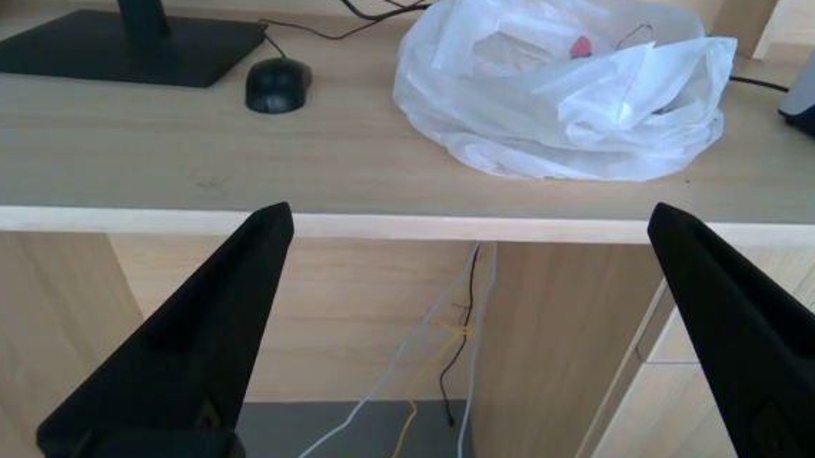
Identify the black mouse and give its position relative to the camera as x, y, z in cm, using the axes x right, y down, z forward.
Answer:
(-13.9, -14.1, 40.9)
